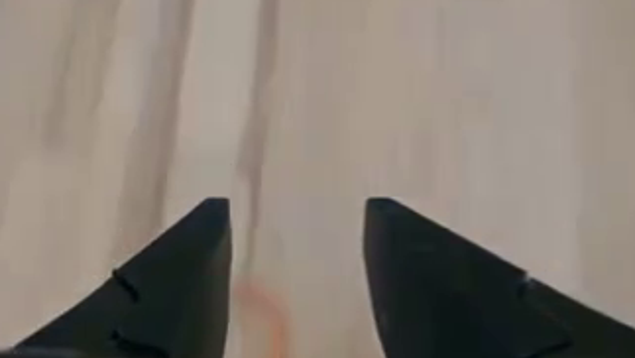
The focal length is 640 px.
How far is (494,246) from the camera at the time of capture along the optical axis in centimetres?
29.7

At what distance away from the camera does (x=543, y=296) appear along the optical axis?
0.075 m

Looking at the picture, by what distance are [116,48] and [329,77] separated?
0.406ft

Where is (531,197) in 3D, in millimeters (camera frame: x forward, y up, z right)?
(300, -7, 94)

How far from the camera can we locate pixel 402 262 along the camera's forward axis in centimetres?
9.0

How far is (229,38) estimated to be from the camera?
1.111 ft

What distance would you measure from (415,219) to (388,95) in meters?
0.225

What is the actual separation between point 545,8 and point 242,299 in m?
0.203

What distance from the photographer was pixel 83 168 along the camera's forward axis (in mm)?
332

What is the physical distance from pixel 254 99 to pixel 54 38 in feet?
0.433

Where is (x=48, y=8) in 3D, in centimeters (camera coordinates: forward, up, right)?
(35.9, 10.3, -16.3)

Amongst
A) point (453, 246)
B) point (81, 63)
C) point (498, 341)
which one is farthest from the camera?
point (81, 63)

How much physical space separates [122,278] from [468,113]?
0.260 m

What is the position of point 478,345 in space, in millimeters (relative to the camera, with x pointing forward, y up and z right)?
(71, -17, 16)

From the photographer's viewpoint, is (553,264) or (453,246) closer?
(453,246)

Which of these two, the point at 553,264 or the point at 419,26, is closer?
the point at 553,264

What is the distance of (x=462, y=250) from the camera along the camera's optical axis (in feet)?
0.285

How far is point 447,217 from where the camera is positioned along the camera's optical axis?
0.302 m

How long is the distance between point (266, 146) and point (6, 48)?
17.6cm

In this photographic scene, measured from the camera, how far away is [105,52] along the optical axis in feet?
1.139

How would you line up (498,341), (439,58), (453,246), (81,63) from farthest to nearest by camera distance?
(81,63)
(439,58)
(453,246)
(498,341)

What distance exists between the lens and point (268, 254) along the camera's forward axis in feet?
1.014

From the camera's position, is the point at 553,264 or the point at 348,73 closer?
the point at 553,264
